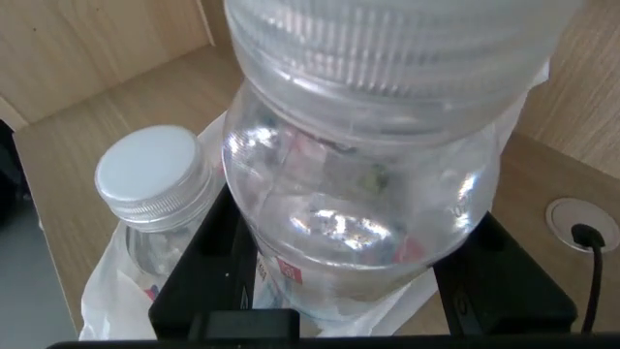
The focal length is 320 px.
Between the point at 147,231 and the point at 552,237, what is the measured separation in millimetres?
314

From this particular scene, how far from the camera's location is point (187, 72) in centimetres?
49.9

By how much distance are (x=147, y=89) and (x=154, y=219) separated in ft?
1.447

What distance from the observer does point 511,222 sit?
287 mm

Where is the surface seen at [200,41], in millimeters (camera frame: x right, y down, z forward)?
(-189, -230, 543)

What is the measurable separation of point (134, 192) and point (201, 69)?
1.449 feet

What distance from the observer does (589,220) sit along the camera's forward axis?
0.277 m

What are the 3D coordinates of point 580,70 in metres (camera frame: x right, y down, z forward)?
(0.239, -0.092, 0.277)

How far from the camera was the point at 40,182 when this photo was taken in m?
0.380

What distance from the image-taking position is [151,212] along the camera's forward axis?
0.361 ft

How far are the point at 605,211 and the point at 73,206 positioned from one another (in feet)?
1.742

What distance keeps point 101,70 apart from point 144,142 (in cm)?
46.3

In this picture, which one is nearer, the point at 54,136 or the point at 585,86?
the point at 585,86

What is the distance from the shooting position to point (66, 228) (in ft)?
1.085

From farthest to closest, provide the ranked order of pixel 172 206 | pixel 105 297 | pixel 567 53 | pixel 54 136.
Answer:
pixel 54 136 → pixel 567 53 → pixel 105 297 → pixel 172 206

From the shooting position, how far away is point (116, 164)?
11.4 centimetres

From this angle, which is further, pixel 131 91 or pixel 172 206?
pixel 131 91

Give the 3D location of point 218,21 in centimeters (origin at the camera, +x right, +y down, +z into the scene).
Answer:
(-15.2, -25.6, 52.7)

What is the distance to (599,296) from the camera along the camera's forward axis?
0.231 m

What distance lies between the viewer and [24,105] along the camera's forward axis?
17.46 inches

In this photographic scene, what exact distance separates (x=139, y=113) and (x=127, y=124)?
0.023 metres

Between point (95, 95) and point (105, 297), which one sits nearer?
point (105, 297)

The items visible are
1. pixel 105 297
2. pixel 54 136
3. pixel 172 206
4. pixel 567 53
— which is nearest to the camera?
pixel 172 206
